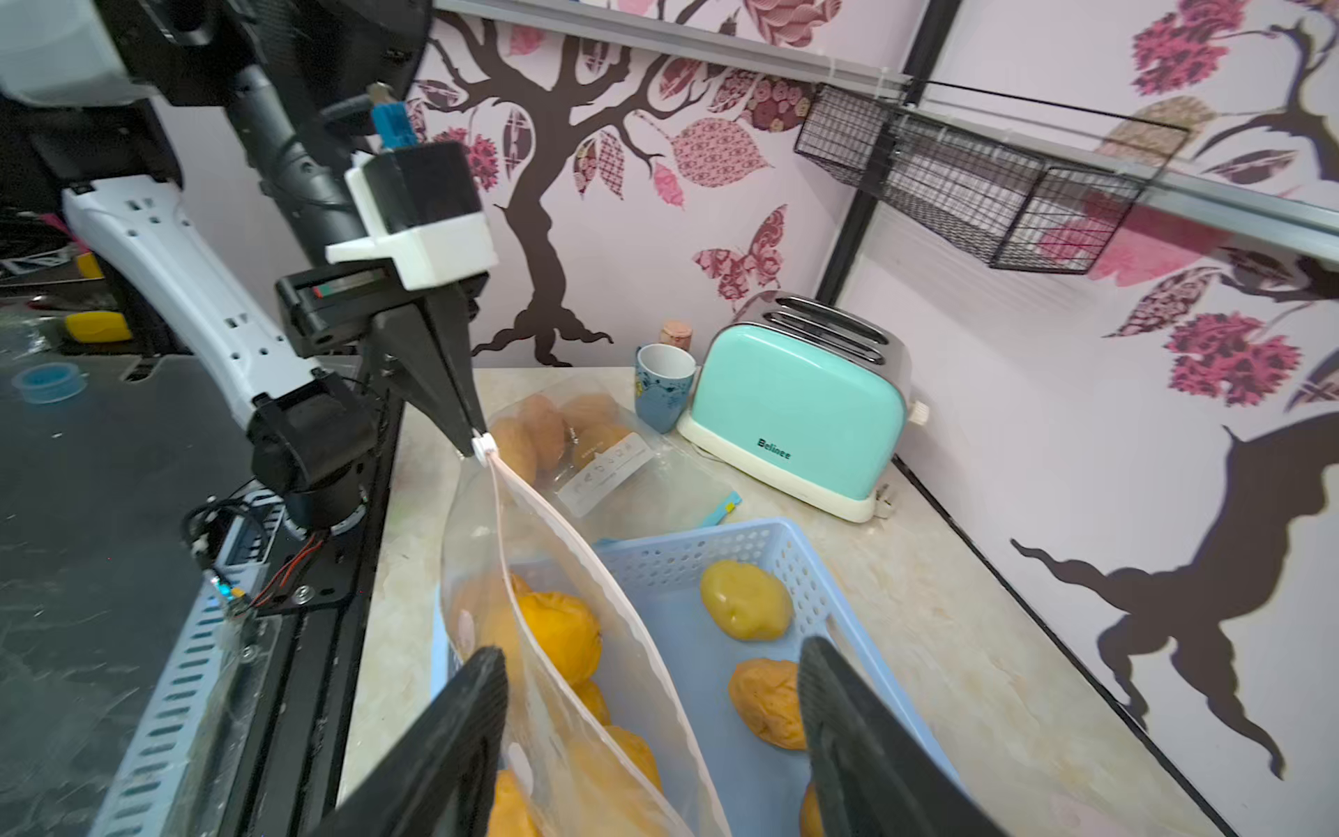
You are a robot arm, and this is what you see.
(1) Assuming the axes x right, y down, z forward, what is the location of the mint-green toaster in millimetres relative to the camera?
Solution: 174, 9, 566
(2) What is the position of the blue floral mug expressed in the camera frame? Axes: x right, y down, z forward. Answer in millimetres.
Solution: 20, -46, 663
